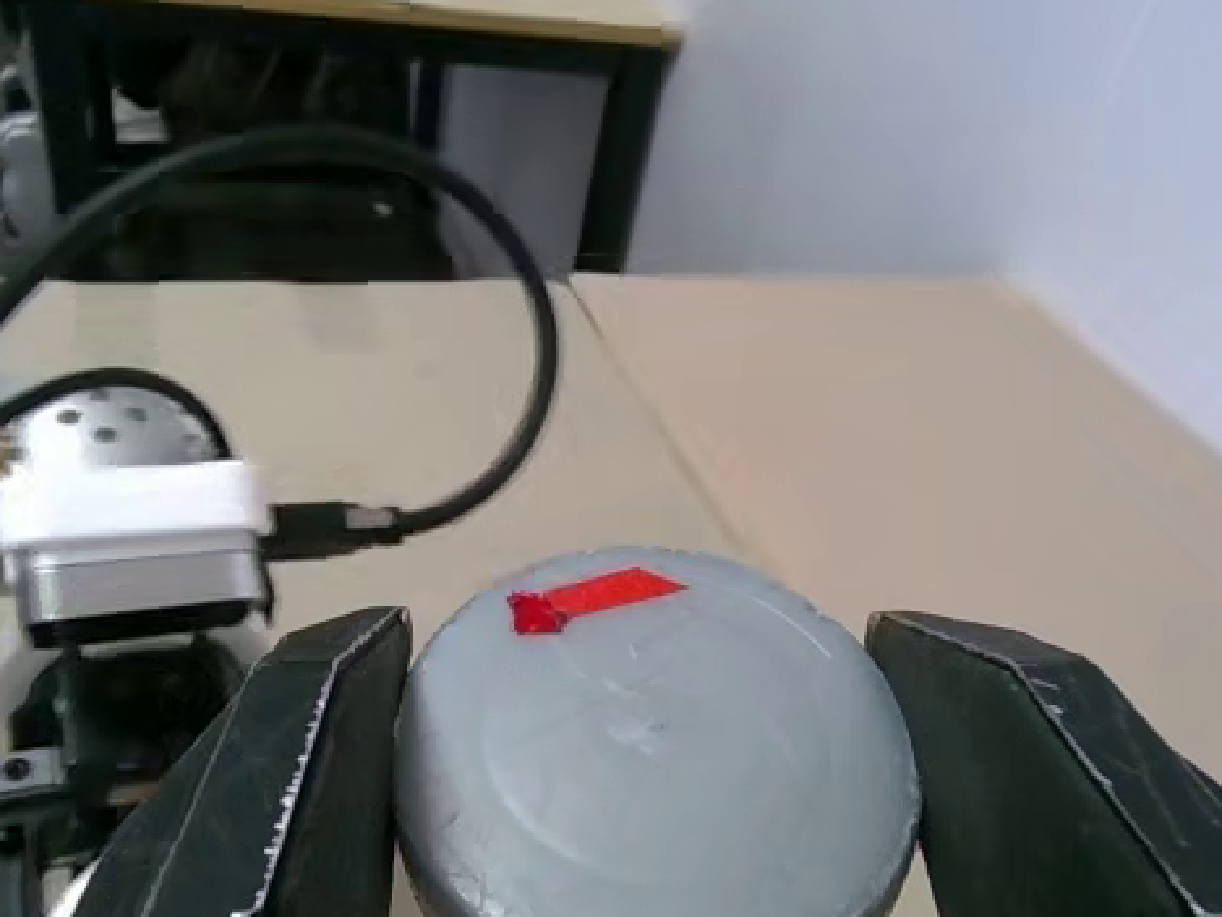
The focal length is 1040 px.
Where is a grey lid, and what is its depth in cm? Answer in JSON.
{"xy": [661, 798], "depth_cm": 8.2}
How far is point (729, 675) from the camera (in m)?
0.09
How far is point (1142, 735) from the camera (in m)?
0.07
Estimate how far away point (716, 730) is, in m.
0.09
